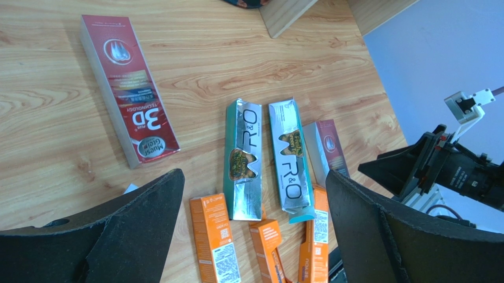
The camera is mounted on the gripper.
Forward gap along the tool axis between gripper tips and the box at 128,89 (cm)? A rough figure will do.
17 centimetres
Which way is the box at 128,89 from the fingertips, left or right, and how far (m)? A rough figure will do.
left 0.16 metres
